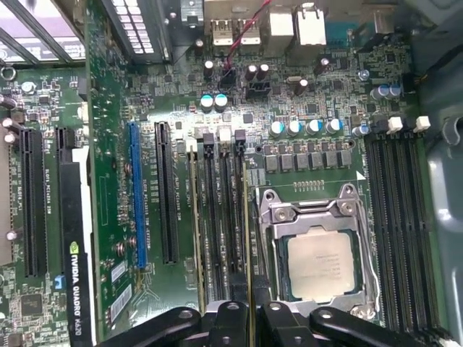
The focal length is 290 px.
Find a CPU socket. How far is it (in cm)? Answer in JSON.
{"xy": [318, 256], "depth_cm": 18.7}
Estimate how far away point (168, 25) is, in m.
0.176
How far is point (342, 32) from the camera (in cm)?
19.9
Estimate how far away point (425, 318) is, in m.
0.195
